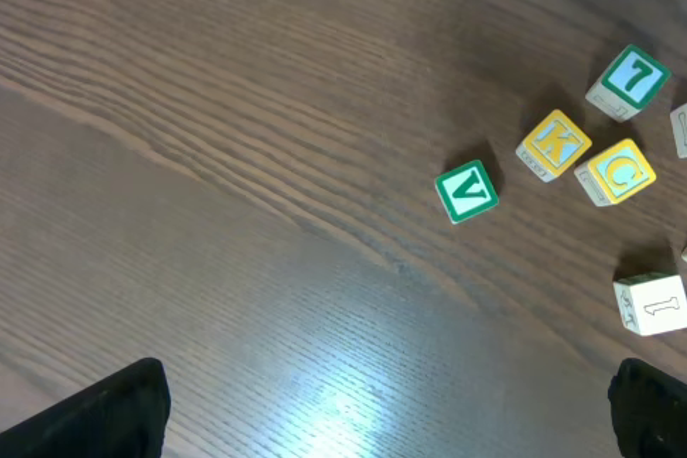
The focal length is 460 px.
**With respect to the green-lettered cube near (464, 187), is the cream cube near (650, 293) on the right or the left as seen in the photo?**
right

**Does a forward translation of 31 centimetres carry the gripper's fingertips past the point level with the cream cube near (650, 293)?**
yes

